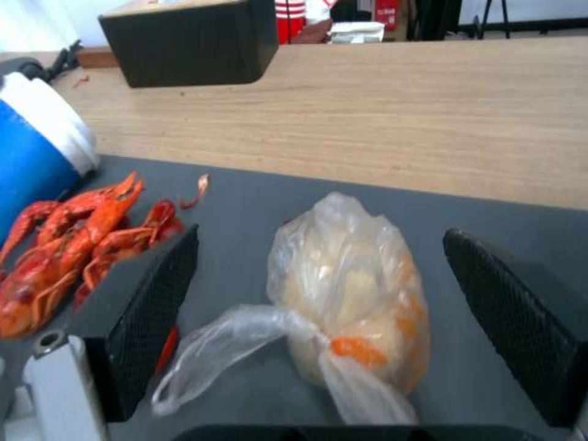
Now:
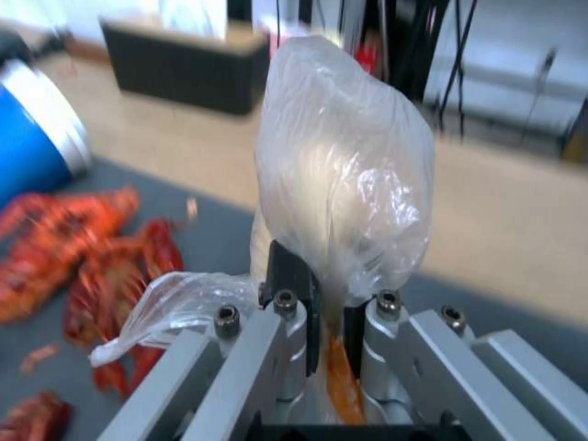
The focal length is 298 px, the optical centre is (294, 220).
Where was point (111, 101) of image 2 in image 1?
[120, 99]
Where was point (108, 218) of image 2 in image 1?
[111, 210]
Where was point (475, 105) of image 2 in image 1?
[524, 10]
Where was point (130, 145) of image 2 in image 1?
[140, 136]
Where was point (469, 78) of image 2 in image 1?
out of view
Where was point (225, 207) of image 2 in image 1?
[237, 175]
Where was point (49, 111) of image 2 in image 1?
[43, 113]
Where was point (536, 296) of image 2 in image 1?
out of view
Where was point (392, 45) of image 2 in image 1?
out of view
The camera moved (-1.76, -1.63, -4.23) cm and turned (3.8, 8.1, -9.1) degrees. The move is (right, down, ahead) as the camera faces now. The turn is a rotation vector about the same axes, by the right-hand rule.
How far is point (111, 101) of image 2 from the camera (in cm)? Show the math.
Match in image 1: (120, 99)
Lens distortion: small, but non-square pixels can throw off triangulation
Depth by eye: about 47.9 cm
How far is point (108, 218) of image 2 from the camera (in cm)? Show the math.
Match in image 1: (111, 210)
Lens distortion: small
With the camera's turn undone = (111, 210) rotated by (-3.8, -8.1, 9.1) degrees = (51, 194)
Disparity in x = 51 - 108 = -57 px
Pixels from centre = 51 - 294 = -243 px
Depth = (focal length * move right - pixels from centre * move ahead) / disparity = (298 * (-1.76) - (-243) * (-4.23)) / (-57) = (-524.48 - 1027.89) / (-57) = -1552.37 / (-57) = 27.2 cm
